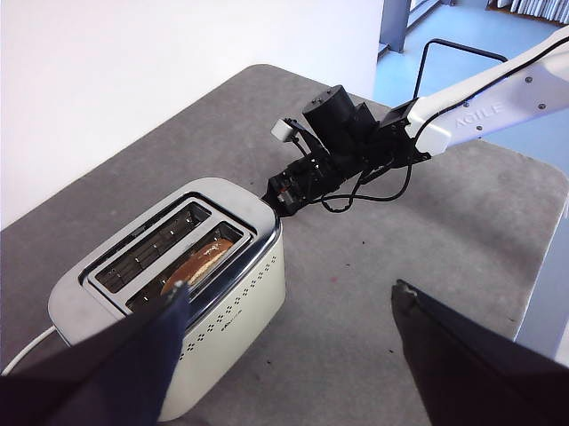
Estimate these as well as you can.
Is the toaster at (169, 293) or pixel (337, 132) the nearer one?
the toaster at (169, 293)
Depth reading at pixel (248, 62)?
108.3 centimetres
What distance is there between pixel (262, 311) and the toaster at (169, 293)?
41.7 centimetres
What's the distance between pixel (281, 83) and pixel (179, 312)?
96.7 centimetres
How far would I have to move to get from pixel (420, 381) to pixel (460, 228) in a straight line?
63.2 centimetres
